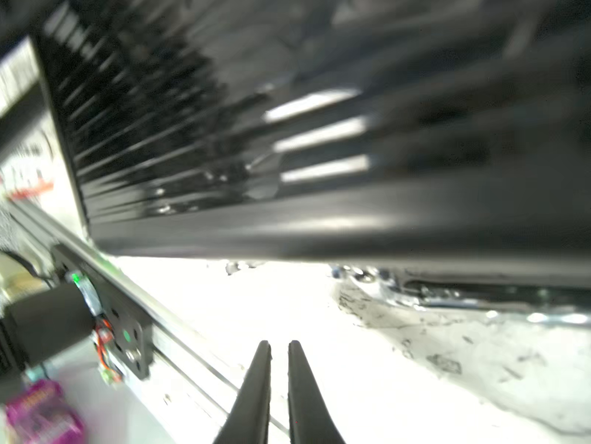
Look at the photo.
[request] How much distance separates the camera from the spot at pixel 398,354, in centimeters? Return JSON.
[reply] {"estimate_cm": 11.1}
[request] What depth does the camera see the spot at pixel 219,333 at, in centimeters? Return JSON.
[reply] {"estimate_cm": 17.3}
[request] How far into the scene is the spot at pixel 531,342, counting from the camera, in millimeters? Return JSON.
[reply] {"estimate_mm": 87}
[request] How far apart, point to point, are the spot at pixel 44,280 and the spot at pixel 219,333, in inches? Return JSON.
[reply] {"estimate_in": 10.9}
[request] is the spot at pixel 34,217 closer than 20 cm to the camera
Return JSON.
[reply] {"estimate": false}
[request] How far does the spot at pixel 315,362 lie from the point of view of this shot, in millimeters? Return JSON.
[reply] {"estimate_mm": 135}
